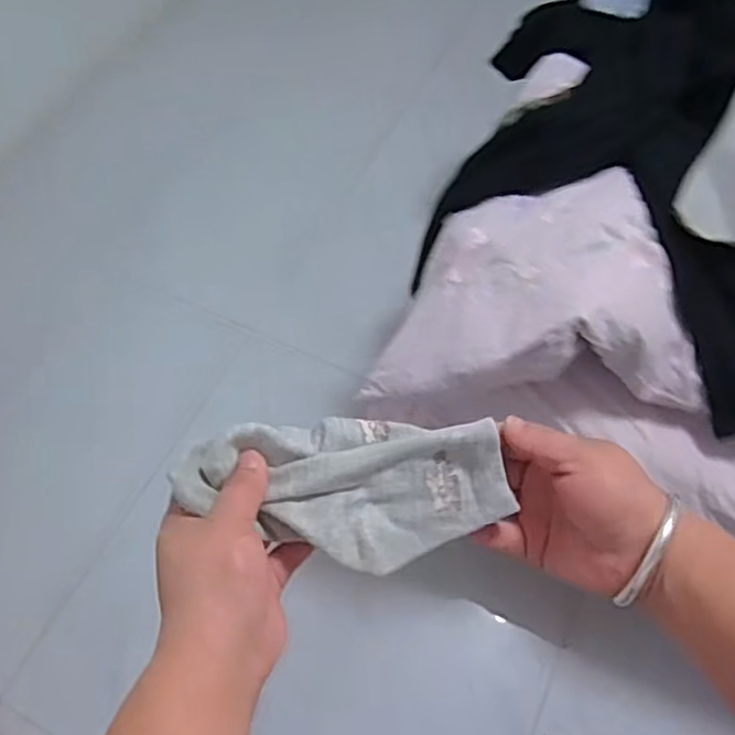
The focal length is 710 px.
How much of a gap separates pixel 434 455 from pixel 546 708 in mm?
960

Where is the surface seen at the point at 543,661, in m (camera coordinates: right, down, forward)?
(0.296, 0.495, 1.193)

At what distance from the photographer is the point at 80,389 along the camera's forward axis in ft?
5.482

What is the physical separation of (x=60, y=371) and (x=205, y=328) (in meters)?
0.341

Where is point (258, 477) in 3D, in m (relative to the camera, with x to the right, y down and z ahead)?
(-0.057, 0.057, 0.372)

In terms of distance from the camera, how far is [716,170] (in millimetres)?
832

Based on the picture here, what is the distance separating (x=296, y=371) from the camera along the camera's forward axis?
174.8 centimetres

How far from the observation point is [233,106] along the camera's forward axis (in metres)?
1.780

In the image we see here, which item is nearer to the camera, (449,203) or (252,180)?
(449,203)

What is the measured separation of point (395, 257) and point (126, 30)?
79.6cm

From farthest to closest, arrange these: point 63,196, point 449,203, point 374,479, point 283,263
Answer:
point 283,263
point 63,196
point 449,203
point 374,479

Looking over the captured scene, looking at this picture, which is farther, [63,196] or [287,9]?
[287,9]

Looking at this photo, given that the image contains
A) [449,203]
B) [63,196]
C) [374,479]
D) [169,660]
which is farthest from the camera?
[63,196]

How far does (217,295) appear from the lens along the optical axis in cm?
175.4

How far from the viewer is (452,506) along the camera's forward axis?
38.5cm

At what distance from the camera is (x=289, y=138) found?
6.015 ft

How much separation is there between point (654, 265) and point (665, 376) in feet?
0.420

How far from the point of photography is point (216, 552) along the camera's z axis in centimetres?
32.9

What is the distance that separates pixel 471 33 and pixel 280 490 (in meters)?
1.946

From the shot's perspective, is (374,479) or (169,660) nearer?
(169,660)

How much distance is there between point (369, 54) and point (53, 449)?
1284mm

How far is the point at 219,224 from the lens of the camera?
1773 millimetres

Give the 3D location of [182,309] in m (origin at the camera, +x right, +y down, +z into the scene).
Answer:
(-0.447, -0.141, 1.736)
